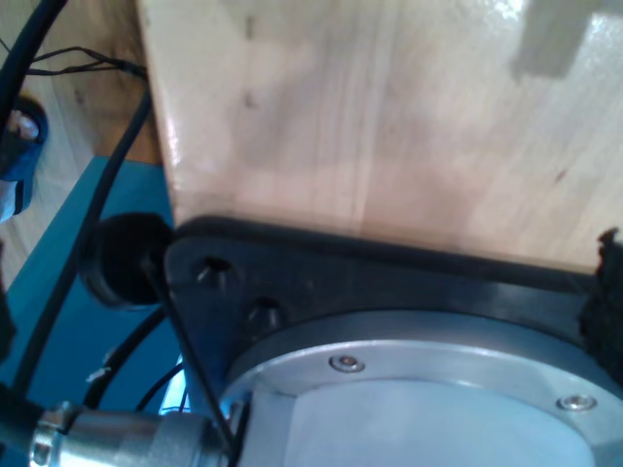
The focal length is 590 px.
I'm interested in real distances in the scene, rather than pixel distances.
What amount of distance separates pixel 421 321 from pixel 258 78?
62mm

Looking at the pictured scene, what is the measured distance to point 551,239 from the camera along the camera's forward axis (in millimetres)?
125

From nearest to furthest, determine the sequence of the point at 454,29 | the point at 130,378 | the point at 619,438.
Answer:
the point at 454,29 → the point at 619,438 → the point at 130,378

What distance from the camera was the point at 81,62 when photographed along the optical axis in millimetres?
1093

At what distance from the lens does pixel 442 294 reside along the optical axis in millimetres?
134

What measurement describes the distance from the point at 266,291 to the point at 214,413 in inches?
1.31

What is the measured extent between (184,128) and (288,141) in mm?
21

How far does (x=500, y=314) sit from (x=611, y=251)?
26 mm

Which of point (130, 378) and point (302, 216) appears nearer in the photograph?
point (302, 216)

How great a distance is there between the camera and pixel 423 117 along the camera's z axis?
10.8cm

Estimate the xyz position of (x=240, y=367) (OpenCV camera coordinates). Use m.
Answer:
(-0.017, 0.033, 0.150)

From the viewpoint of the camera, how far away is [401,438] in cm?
12.8

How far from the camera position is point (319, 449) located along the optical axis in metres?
0.133

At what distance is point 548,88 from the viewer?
101mm

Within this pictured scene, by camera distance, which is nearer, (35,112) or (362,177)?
(362,177)

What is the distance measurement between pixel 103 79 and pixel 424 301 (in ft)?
3.604

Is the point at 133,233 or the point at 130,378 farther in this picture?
the point at 130,378

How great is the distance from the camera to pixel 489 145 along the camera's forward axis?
0.363ft

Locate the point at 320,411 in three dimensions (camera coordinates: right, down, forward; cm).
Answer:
(0.3, 4.1, 14.0)

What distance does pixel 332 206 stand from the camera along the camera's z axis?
0.420 feet

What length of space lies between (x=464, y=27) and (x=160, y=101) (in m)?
0.058

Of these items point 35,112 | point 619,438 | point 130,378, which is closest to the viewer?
point 619,438

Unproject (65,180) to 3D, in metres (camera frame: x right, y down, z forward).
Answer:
(-0.541, -0.126, 1.328)
